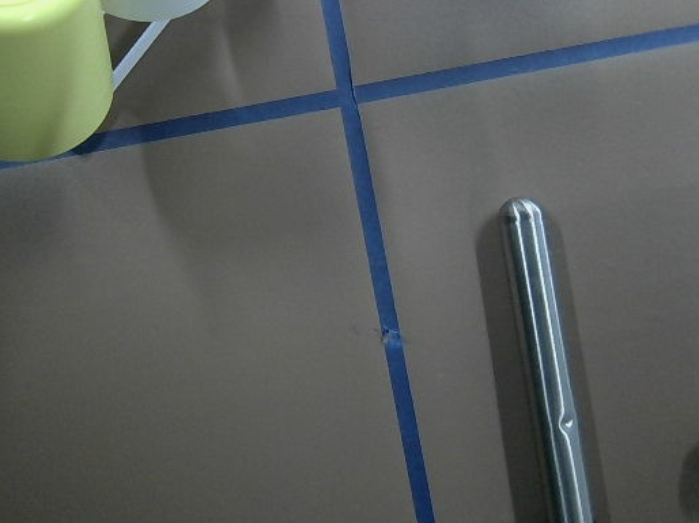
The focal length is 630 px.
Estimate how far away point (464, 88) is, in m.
0.345
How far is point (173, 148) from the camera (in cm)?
34.3
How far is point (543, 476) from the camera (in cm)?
33.7
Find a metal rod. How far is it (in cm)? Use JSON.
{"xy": [528, 251], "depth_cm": 33.0}
